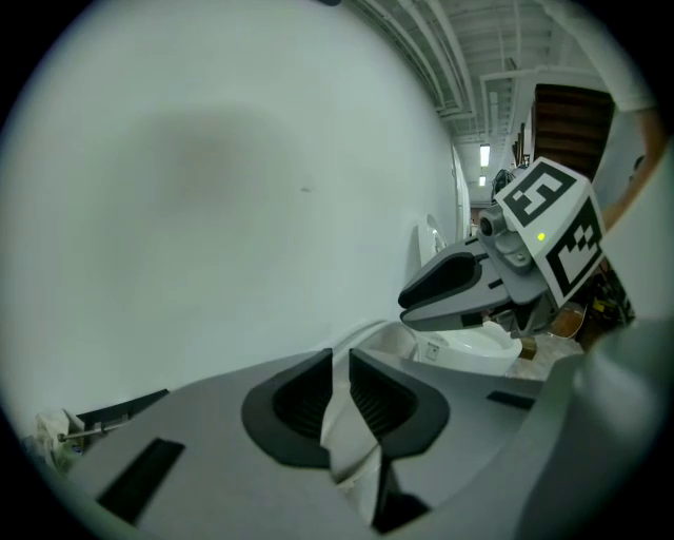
### i need the depth for the spot at 323,225
The range from the camera to the spot at 323,225 is 41 centimeters.

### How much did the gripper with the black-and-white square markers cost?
The photo can't tell me that.

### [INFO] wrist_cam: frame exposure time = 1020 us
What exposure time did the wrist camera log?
1020 us

### For the log: distance between the spot at 323,225 and the bare wall at 211,191?
Measured point to point, the spot at 323,225 and the bare wall at 211,191 are 27 centimeters apart.

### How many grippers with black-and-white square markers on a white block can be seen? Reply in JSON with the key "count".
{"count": 1}

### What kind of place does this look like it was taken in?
It looks like an indoor room with a large plain white wall and exposed pipes along the ceiling.

### Which one is more in the foreground, the bare wall at 211,191 or the spot at 272,209?
The bare wall at 211,191 and the spot at 272,209 differ in depth, and the closer of them is the bare wall at 211,191.

